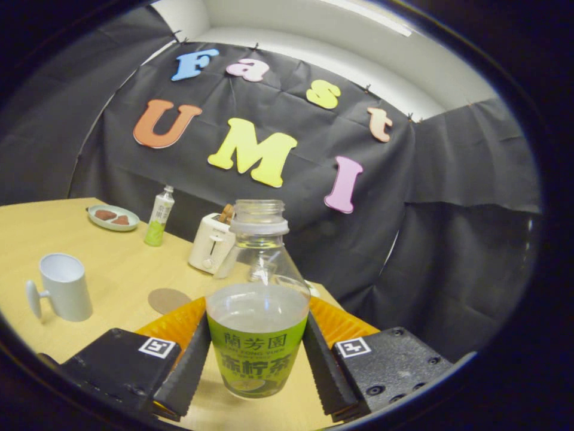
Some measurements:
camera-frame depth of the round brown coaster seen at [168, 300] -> 30.1 cm
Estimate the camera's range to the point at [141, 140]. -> 63.3 cm
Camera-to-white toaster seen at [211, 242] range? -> 49.3 cm
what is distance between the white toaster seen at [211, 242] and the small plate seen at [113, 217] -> 43.9 cm
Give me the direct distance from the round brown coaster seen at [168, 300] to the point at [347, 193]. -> 87.9 cm
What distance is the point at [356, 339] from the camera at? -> 6.6 cm
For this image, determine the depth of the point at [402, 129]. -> 101.1 cm
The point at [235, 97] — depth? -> 75.7 cm
